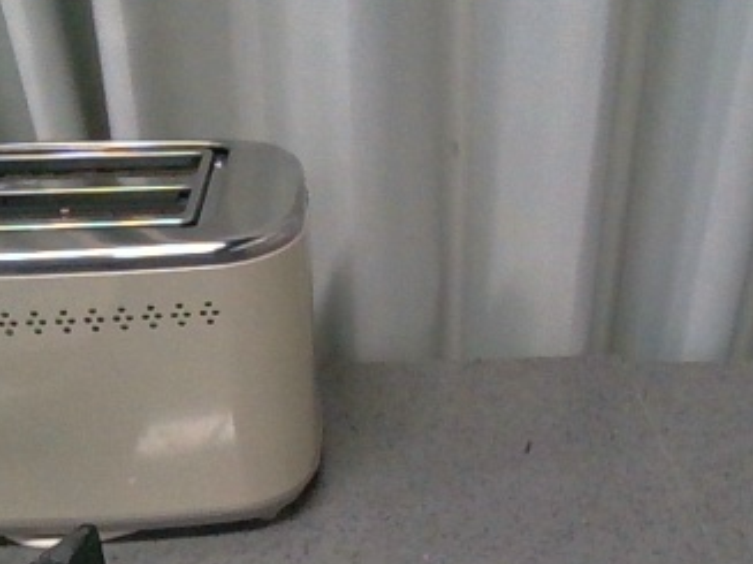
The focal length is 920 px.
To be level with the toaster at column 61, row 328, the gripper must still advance 30.1 cm.
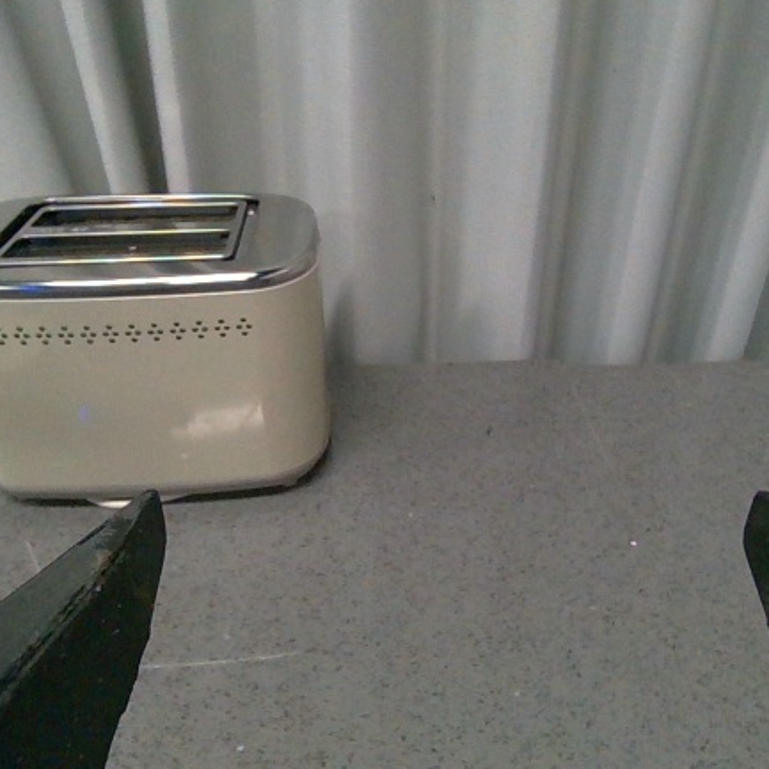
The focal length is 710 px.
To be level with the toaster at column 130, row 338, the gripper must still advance 30.1 cm.
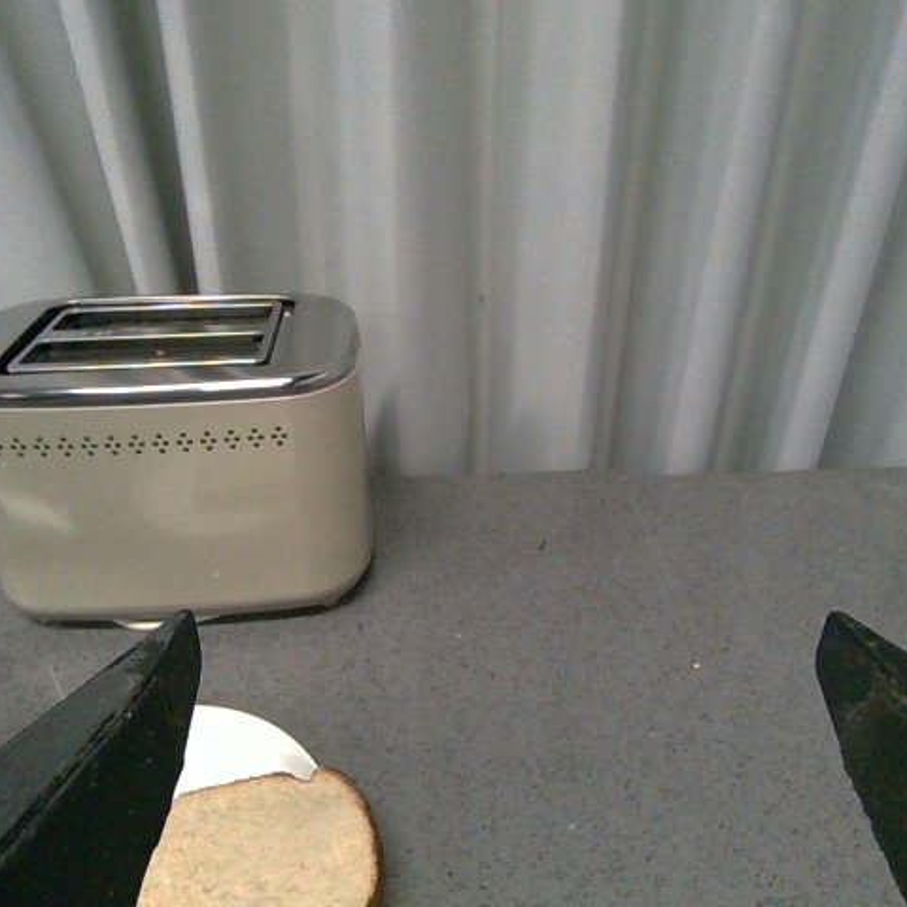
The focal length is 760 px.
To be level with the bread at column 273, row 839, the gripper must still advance 14.0 cm.
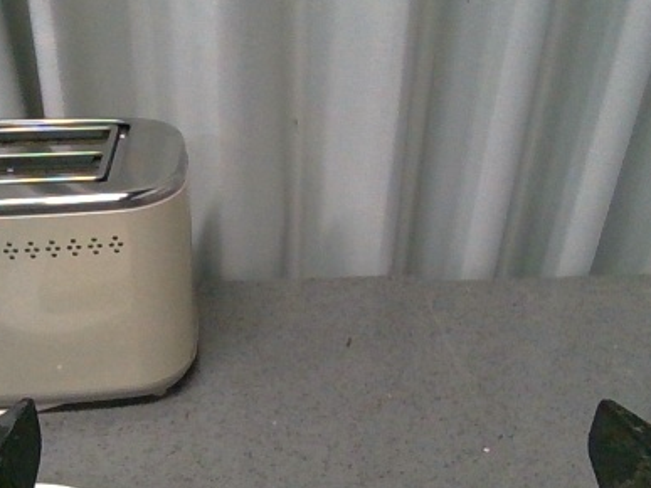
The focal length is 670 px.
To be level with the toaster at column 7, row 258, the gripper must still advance 30.1 cm.
